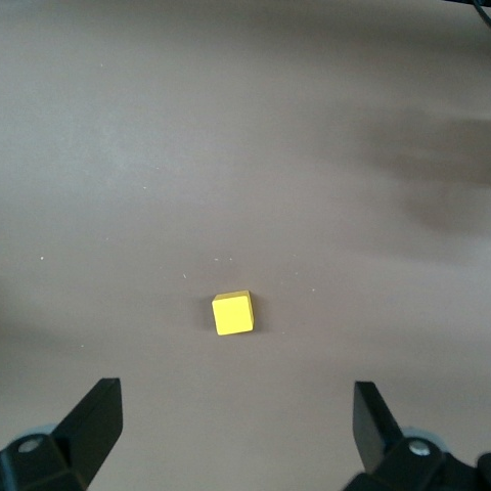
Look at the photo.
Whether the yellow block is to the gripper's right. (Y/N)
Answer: N
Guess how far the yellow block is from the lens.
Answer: Roughly 21.5 inches from the viewpoint.
